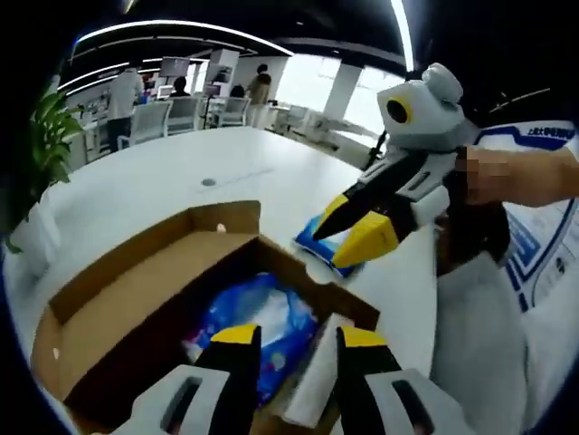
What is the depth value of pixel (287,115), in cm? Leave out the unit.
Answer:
417.5
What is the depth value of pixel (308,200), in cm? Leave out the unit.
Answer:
48.2
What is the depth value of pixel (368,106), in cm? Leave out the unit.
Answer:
382.4
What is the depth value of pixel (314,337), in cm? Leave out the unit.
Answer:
18.8
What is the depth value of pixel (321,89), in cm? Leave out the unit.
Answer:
402.8
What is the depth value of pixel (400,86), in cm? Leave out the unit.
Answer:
10.0
